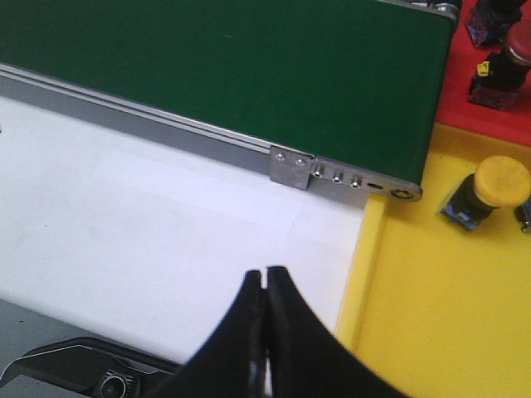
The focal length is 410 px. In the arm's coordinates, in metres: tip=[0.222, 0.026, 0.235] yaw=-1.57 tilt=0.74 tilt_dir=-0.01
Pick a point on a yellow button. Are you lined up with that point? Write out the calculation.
Yellow button: at (502, 180)
Spot straight below the gripper: (269, 335)
Offset right in the picture ≈ 0.161 m
Offset up in the picture ≈ 0.095 m
Picture right, in the arm's axes = (cos(yaw), sin(yaw)) = (cos(-1.57), sin(-1.57)) = (0.001, -1.000)
Picture up, in the arm's axes = (-sin(yaw), cos(yaw)) = (1.000, 0.001)
Move = offset right × picture right + offset up × picture up = 0.161 × (0.001, -1.000) + 0.095 × (1.000, 0.001) = (0.095, -0.161) m
Target = tip + move = (0.222, 0.026) + (0.095, -0.161) = (0.317, -0.135) m
Length of the move = √(0.095² + (-0.161)²) = 0.187 m
Lined up (within 0.02 m)? 0.187 ≥ 0.02, so no
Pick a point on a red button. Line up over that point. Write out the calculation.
Red button: at (518, 36)
Spot straight below the gripper: (269, 335)
Offset right in the picture ≈ 0.198 m
Offset up in the picture ≈ 0.214 m
Picture right, in the arm's axes = (cos(yaw), sin(yaw)) = (cos(-1.57), sin(-1.57)) = (0.001, -1.000)
Picture up, in the arm's axes = (-sin(yaw), cos(yaw)) = (1.000, 0.001)
Move = offset right × picture right + offset up × picture up = 0.198 × (0.001, -1.000) + 0.214 × (1.000, 0.001) = (0.214, -0.198) m
Target = tip + move = (0.222, 0.026) + (0.214, -0.198) = (0.436, -0.172) m
Length of the move = √(0.214² + (-0.198)²) = 0.292 m
Lined up before the move (within 0.02 m)? 0.292 ≥ 0.02, so no
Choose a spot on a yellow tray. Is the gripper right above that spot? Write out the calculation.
Yellow tray: at (436, 317)
Spot straight below the gripper: (269, 335)
Offset right in the picture ≈ 0.131 m
Offset up in the picture ≈ 0.013 m
Picture right, in the arm's axes = (cos(yaw), sin(yaw)) = (cos(-1.57), sin(-1.57)) = (0.001, -1.000)
Picture up, in the arm's axes = (-sin(yaw), cos(yaw)) = (1.000, 0.001)
Move = offset right × picture right + offset up × picture up = 0.131 × (0.001, -1.000) + 0.013 × (1.000, 0.001) = (0.013, -0.131) m
Target = tip + move = (0.222, 0.026) + (0.013, -0.131) = (0.235, -0.105) m
Length of the move = √(0.013² + (-0.131)²) = 0.132 m
Lined up (within 0.02 m)? 0.132 ≥ 0.02, so no
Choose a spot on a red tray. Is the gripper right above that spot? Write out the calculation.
Red tray: at (504, 124)
Spot straight below the gripper: (269, 335)
Offset right in the picture ≈ 0.220 m
Offset up in the picture ≈ 0.181 m
Picture right, in the arm's axes = (cos(yaw), sin(yaw)) = (cos(-1.57), sin(-1.57)) = (0.001, -1.000)
Picture up, in the arm's axes = (-sin(yaw), cos(yaw)) = (1.000, 0.001)
Move = offset right × picture right + offset up × picture up = 0.220 × (0.001, -1.000) + 0.181 × (1.000, 0.001) = (0.181, -0.220) m
Target = tip + move = (0.222, 0.026) + (0.181, -0.220) = (0.403, -0.194) m
Length of the move = √(0.181² + (-0.220)²) = 0.285 m
Lined up (within 0.02 m)? 0.285 ≥ 0.02, so no
